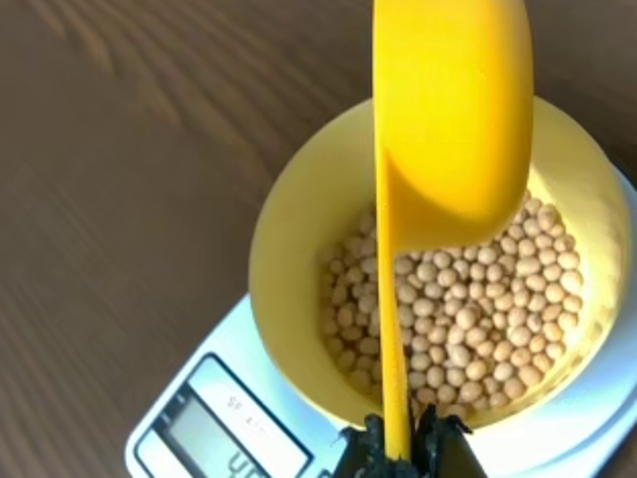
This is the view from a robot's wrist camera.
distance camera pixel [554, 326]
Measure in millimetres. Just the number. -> 212
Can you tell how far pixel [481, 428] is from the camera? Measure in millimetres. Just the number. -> 178
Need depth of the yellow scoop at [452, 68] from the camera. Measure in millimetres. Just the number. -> 115
